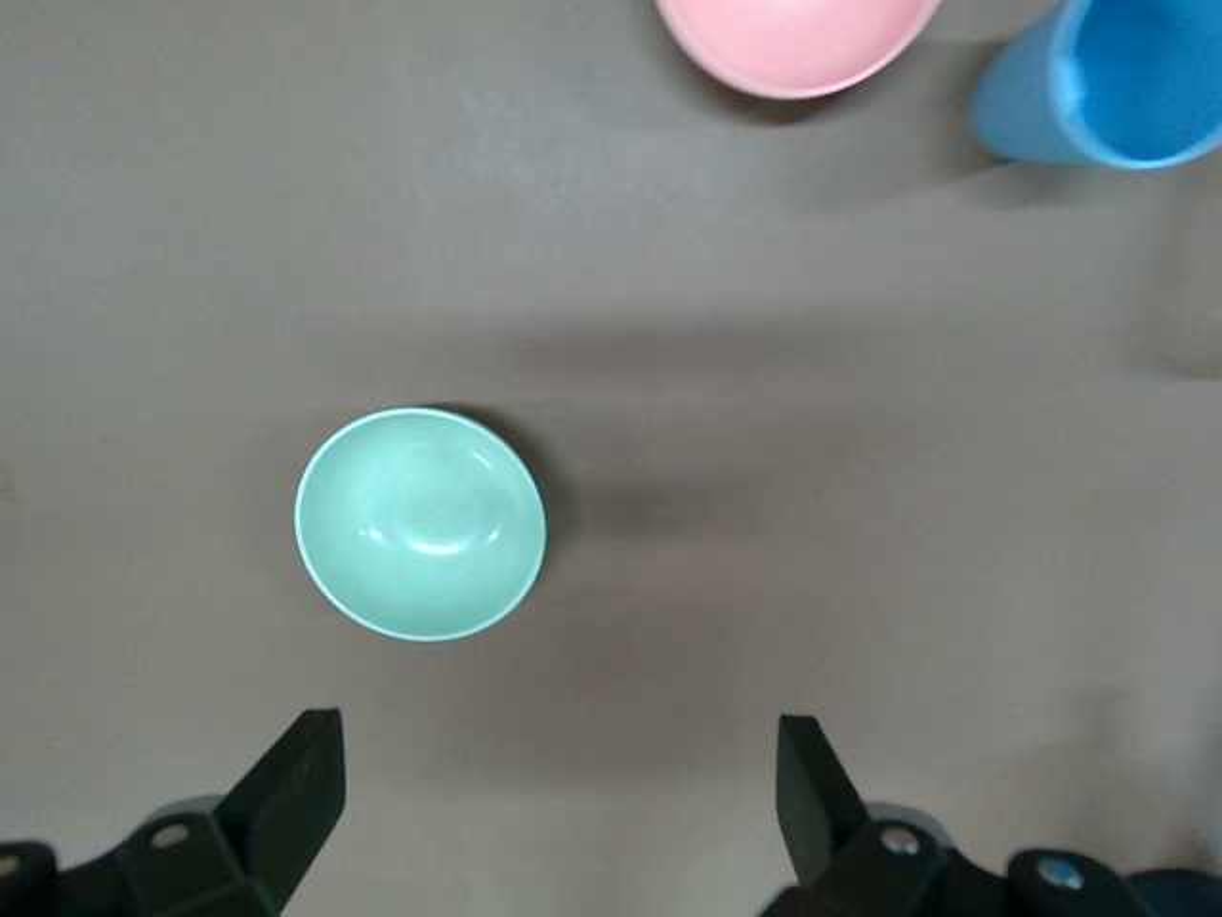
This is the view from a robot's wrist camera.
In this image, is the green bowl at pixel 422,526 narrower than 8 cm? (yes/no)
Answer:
no
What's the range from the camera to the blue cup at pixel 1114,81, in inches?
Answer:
about 14 in
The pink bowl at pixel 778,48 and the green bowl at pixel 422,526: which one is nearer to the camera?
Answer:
the pink bowl
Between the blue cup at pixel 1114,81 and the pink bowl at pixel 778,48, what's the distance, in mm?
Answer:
about 163 mm
